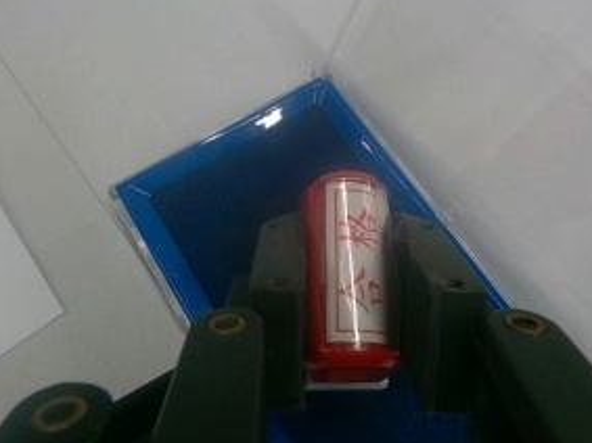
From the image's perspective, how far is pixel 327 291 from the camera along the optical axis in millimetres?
88

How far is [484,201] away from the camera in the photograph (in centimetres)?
16.4

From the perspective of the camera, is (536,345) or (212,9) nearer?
(536,345)

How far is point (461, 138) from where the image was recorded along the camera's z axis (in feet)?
0.567

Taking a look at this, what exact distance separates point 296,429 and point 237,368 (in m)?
0.073

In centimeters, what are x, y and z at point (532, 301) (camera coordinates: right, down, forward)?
(8.0, 2.7, 15.1)

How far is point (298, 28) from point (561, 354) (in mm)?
168

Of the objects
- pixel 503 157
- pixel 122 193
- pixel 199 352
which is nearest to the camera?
pixel 199 352

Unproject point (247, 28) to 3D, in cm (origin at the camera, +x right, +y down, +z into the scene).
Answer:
(-2.0, -8.1, 19.2)

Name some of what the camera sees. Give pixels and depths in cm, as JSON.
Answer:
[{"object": "red stamp", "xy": [348, 276], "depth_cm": 8.8}, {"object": "blue box", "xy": [224, 201], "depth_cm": 14.7}]

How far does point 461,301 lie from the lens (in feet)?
0.237

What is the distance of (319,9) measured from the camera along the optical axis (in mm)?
196

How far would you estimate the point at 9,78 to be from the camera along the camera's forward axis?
0.602 ft

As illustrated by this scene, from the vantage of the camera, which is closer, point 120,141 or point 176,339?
point 176,339

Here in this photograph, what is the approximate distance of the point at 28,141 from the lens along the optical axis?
0.568 feet

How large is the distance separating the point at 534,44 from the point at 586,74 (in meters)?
0.024

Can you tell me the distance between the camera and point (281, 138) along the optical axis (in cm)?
15.5

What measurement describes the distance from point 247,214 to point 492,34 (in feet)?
0.435
